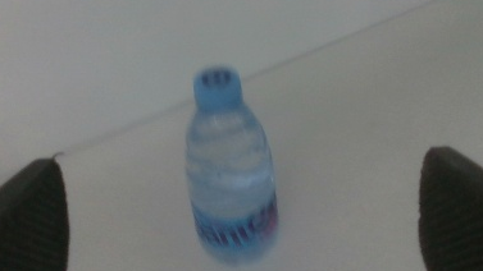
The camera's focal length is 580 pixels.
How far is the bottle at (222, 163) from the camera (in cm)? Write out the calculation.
Real size ~ 6.2 cm
Endpoints: (185, 169), (271, 157)
Apparent size = sqrt((271 - 185)**2 + (169 - 157)**2) = 87 px
Distance = focal length * real size / apparent size = 580 * 6.2 / 87 = 41.3 cm
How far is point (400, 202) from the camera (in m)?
0.475
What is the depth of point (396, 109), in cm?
56.5
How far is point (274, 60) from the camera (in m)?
0.649
